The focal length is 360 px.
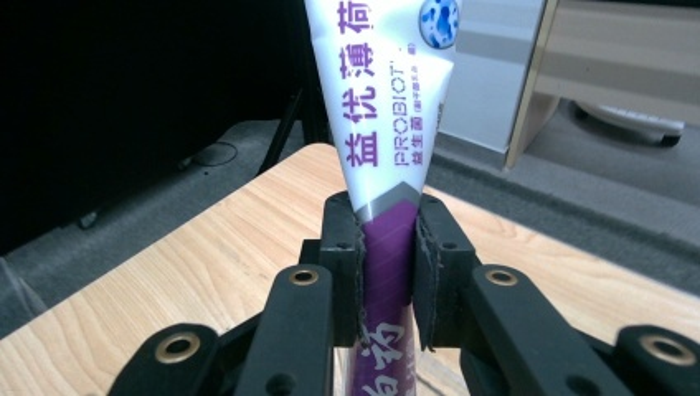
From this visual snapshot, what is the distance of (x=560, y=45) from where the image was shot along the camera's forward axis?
1.073 meters

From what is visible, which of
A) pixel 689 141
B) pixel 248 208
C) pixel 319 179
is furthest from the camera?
pixel 689 141

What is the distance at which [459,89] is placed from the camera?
1.361 meters

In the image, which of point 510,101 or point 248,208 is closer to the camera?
point 248,208

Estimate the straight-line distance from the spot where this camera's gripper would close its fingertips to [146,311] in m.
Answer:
0.304

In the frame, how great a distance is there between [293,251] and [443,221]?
0.298 meters

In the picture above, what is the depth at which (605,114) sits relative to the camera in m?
1.471

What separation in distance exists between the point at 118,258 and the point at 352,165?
1.392 meters

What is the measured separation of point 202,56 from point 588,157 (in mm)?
1556

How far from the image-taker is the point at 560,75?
111.7cm

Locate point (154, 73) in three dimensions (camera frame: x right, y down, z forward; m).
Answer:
(-0.679, -0.434, 1.242)

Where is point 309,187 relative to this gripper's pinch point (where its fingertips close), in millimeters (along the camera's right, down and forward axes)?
(-58, -20, 335)

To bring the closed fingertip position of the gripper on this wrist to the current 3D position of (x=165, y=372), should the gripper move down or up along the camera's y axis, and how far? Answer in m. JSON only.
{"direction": "down", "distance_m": 0.019}

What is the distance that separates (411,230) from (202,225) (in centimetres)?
36.7

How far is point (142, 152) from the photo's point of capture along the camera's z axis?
1.337 metres

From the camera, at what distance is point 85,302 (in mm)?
335

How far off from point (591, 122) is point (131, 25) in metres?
1.861

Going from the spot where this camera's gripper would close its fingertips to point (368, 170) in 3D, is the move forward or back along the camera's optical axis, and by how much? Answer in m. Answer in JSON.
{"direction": "back", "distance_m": 0.025}

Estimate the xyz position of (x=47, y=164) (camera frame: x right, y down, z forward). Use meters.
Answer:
(-0.953, -0.106, 1.122)

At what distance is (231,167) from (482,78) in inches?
42.50

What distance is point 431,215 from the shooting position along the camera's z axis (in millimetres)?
88

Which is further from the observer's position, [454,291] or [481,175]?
[481,175]

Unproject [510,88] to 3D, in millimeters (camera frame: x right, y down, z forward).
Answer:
(556, -377, 1230)

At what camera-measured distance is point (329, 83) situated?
8.6 cm

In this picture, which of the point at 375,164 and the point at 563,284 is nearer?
the point at 375,164

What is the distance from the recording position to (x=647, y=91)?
1.004 meters

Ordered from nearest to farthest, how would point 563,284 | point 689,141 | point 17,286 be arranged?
1. point 563,284
2. point 17,286
3. point 689,141
